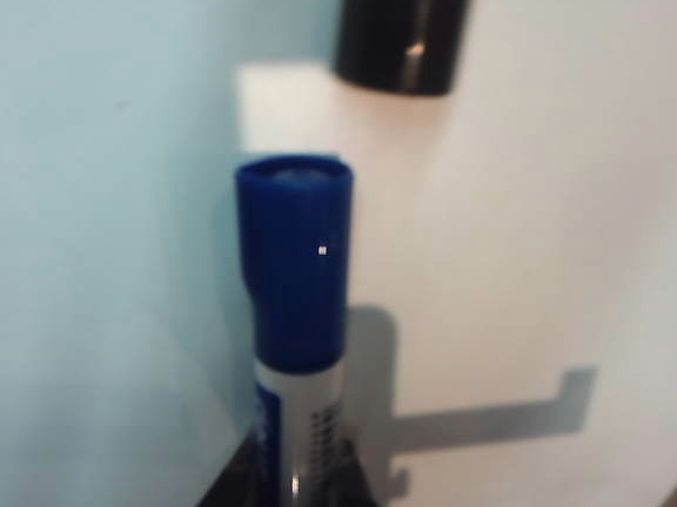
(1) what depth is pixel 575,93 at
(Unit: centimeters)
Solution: 8.7cm
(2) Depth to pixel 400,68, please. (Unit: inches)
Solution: 2.8in
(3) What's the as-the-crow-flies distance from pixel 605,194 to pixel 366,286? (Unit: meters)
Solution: 0.046m
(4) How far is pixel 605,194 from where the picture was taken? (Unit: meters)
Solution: 0.096m
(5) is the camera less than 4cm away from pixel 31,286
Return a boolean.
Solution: false
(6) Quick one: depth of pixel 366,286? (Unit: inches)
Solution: 3.8in
